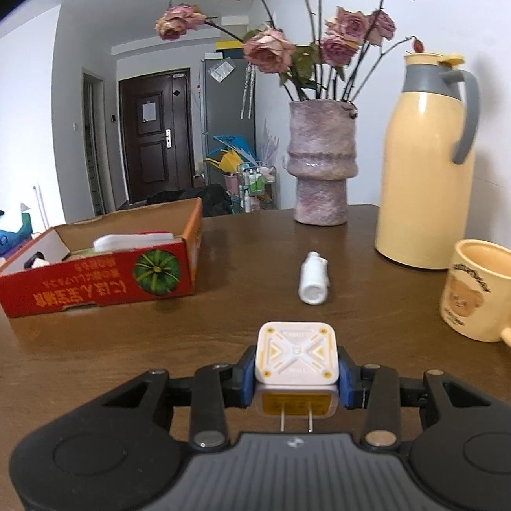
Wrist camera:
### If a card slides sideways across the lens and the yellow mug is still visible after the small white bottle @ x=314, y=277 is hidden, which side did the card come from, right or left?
Left

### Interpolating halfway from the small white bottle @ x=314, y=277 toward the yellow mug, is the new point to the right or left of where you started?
Right

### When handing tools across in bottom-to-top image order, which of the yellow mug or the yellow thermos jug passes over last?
The yellow thermos jug

